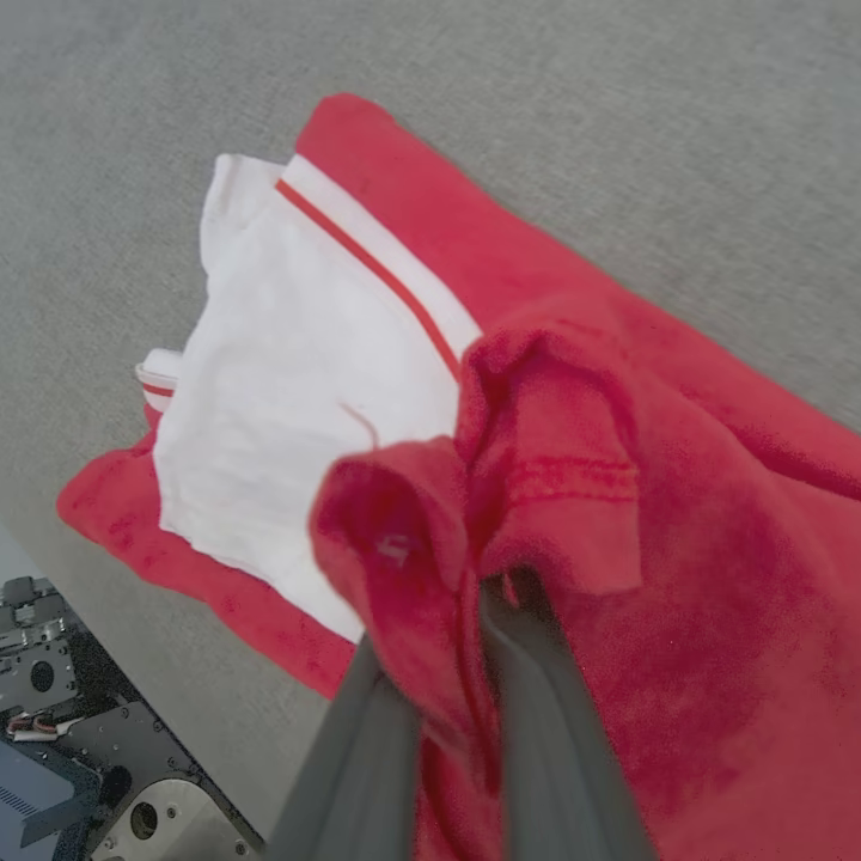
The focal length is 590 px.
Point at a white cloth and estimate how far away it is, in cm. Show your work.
Pixel: (313, 372)
Edges: (256, 575), (359, 206)
Span in the image = sqrt((359 - 256)**2 + (575 - 206)**2) = 383 px
Physical span ~ 12.4 cm
Distance = focal length * physical span / span in the image = 590 * 12.4 / 383 = 19.1 cm
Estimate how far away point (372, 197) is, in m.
0.186
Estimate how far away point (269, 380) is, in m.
0.185
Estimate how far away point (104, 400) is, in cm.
24.3
